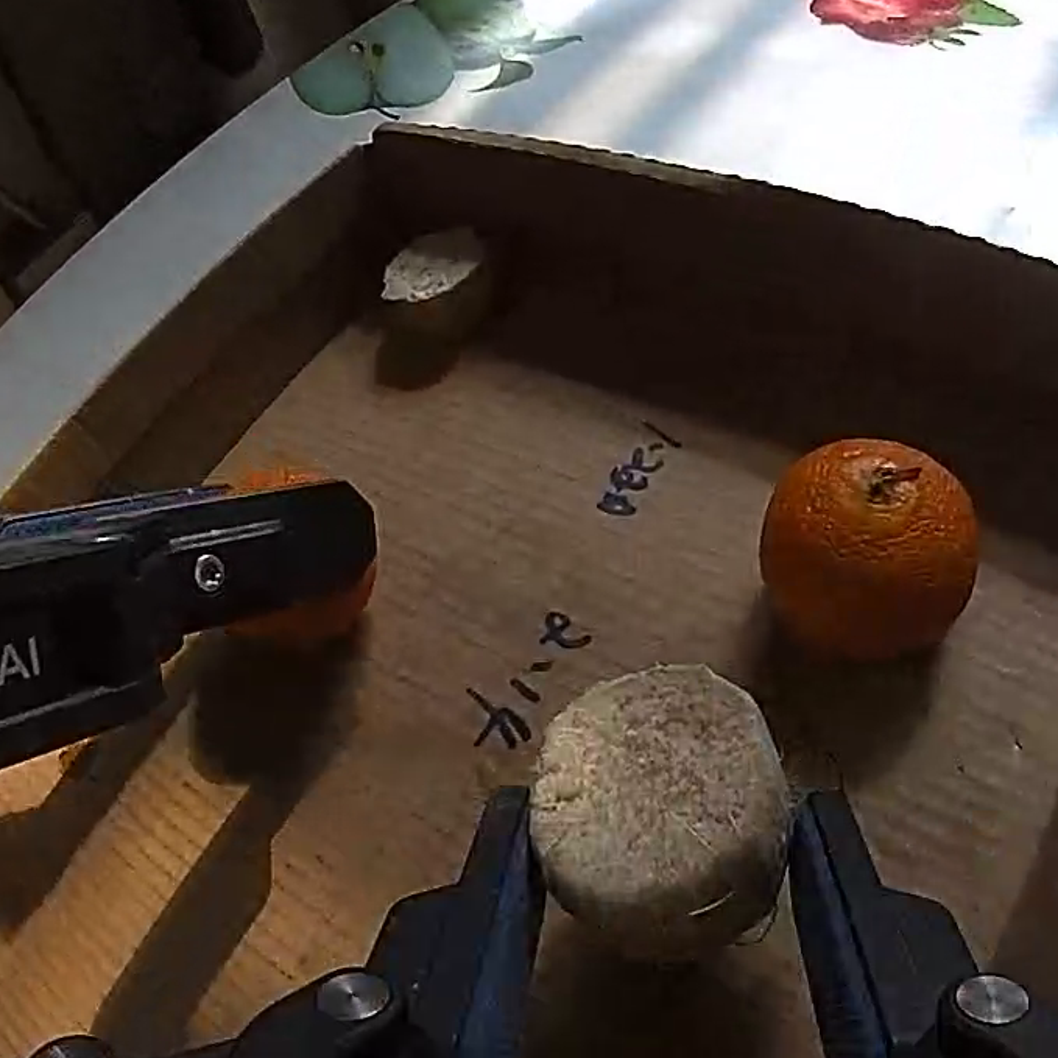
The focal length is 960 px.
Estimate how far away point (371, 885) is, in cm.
14.7
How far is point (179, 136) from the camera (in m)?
1.689
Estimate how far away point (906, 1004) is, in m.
0.077
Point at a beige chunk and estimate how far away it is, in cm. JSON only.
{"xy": [659, 779], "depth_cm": 10.9}
